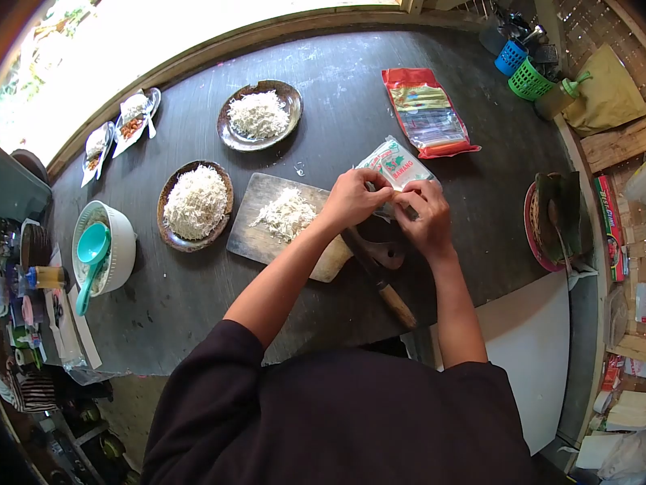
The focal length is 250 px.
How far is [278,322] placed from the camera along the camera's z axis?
338 mm

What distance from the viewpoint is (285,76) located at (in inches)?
19.47

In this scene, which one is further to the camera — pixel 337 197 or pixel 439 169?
pixel 439 169

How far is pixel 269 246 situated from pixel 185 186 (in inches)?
8.62

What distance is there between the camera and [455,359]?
33.3 centimetres

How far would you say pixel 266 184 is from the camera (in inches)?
17.80

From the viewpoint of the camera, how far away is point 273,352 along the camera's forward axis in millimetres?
435

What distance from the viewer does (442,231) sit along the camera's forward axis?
0.35m

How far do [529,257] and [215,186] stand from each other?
70.2cm

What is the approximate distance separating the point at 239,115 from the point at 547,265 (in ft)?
2.56

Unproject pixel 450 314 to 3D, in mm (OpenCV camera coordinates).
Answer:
(204, 116, 350)

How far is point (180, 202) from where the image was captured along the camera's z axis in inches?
16.40

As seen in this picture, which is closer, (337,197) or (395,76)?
(337,197)

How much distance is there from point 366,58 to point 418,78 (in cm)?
14.3

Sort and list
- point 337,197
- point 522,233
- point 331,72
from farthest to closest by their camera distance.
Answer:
point 331,72 > point 522,233 > point 337,197

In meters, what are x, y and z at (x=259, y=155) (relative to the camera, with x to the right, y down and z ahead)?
(-0.129, -0.175, 0.469)

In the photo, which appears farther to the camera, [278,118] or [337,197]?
[278,118]

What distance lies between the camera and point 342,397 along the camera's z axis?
257 millimetres

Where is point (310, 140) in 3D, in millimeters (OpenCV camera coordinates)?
(-28, -205, 471)

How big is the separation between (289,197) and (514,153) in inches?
21.76

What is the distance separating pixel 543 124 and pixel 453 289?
63.0 cm

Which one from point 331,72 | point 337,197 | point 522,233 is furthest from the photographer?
point 331,72

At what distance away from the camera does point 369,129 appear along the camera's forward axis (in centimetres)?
46.9
